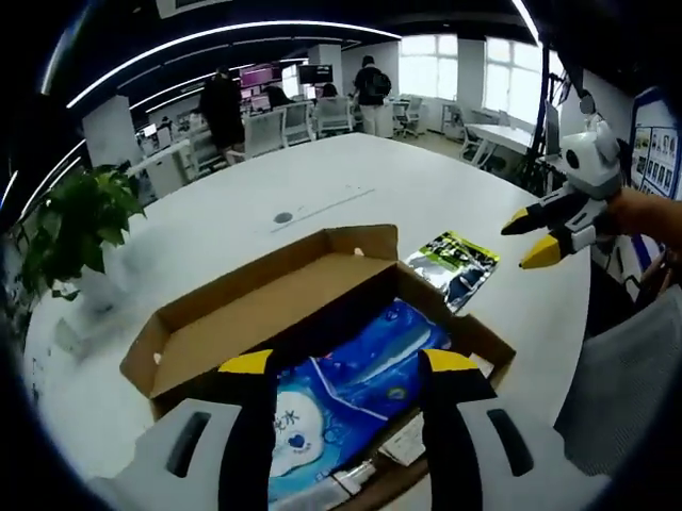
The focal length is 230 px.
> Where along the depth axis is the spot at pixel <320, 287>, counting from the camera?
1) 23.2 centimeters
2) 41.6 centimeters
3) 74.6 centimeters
1) 23.2 centimeters
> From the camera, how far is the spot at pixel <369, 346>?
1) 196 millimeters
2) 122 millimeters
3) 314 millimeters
1) 196 millimeters
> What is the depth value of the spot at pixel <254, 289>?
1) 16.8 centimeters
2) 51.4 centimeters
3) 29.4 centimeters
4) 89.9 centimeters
3) 29.4 centimeters
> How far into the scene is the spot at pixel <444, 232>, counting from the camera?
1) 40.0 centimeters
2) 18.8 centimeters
1) 40.0 centimeters
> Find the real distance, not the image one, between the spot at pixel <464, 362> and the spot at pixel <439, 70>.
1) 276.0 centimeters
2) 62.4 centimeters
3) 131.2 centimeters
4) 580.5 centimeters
4) 580.5 centimeters
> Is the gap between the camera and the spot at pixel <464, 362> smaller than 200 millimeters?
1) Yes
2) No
1) Yes
